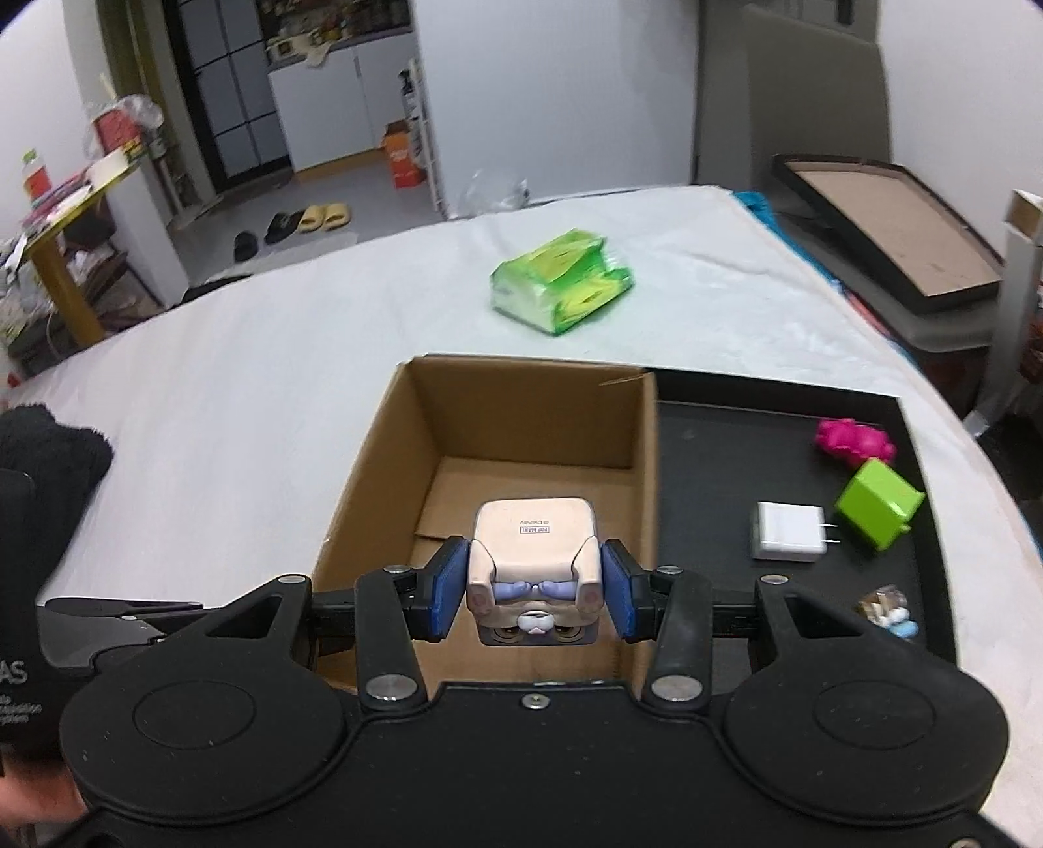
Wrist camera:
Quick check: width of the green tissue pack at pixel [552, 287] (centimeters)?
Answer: about 8.1cm
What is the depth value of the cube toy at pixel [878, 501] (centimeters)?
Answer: about 25.3cm
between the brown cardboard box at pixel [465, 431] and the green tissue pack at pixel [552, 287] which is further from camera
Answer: the green tissue pack
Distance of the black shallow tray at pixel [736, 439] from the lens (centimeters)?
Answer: about 34.4cm
